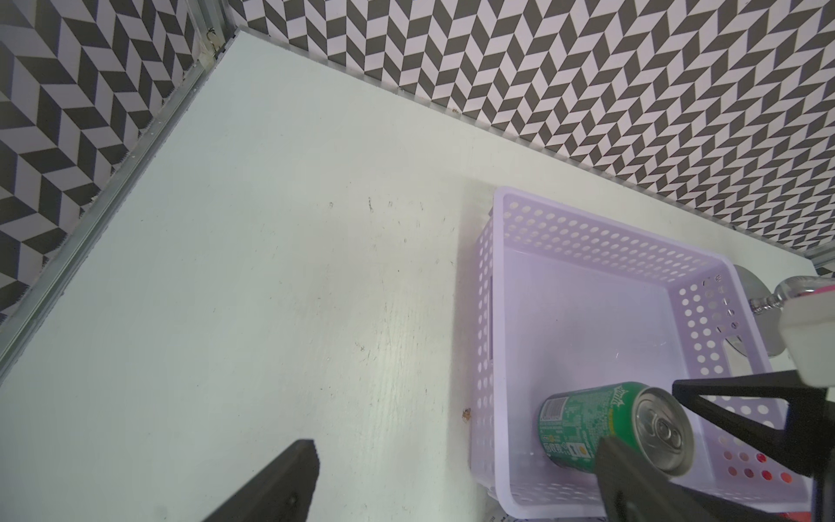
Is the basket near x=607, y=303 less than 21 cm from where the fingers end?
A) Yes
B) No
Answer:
B)
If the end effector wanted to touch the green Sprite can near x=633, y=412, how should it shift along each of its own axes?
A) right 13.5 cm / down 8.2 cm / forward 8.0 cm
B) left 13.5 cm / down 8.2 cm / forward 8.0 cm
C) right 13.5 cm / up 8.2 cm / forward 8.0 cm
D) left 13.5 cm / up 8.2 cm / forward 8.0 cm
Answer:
A)
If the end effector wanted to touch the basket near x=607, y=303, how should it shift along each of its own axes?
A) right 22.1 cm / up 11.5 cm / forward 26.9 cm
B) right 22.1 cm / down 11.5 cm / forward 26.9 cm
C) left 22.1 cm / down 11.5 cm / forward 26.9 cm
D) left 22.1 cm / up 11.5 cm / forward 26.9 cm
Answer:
B)
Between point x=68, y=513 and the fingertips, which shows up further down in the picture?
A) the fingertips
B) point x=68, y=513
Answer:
B)
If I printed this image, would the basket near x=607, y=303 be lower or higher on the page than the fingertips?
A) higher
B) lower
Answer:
A)
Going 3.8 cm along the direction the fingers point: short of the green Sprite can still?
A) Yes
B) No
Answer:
A)
